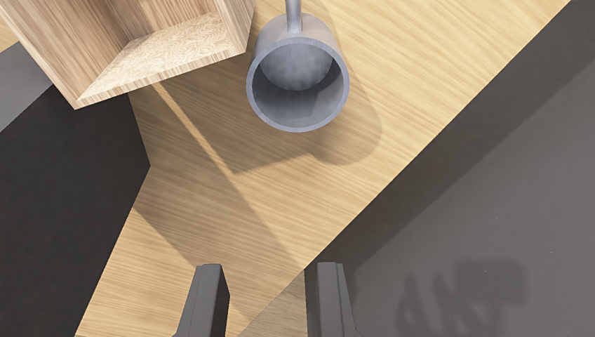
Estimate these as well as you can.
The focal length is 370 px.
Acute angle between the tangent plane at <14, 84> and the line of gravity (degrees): 0
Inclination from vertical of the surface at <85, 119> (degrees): 0
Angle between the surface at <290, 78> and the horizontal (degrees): 0
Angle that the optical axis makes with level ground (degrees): 51
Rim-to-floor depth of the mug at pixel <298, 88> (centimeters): 6
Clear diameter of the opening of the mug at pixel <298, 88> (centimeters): 6
